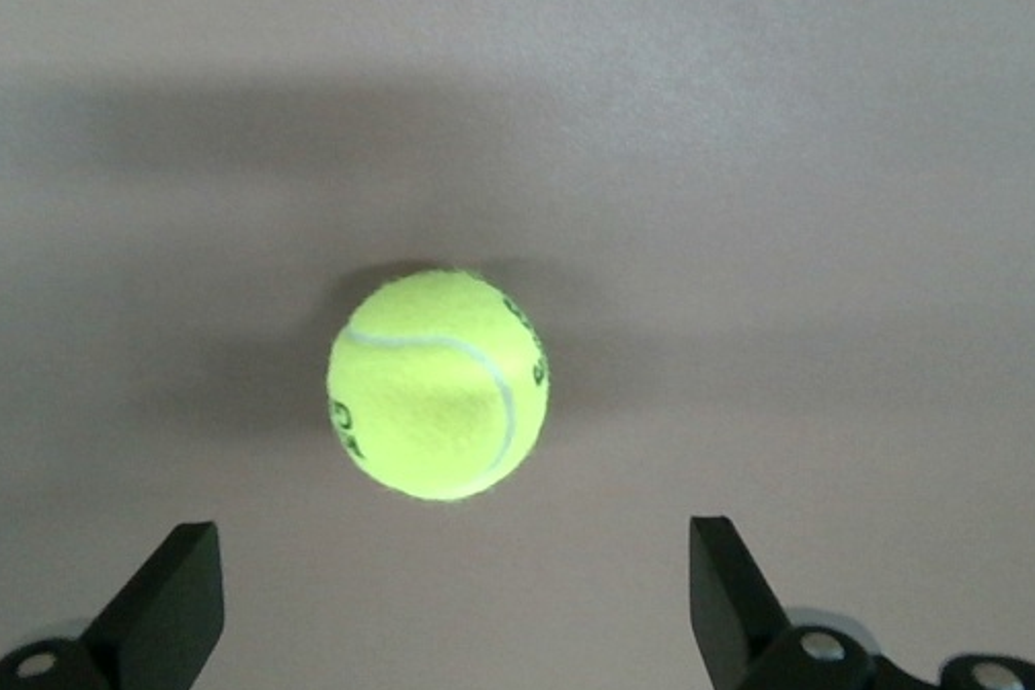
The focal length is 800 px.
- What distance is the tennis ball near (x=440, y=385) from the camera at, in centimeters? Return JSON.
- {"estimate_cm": 21.7}
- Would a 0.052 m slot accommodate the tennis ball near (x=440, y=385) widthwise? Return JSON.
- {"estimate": false}
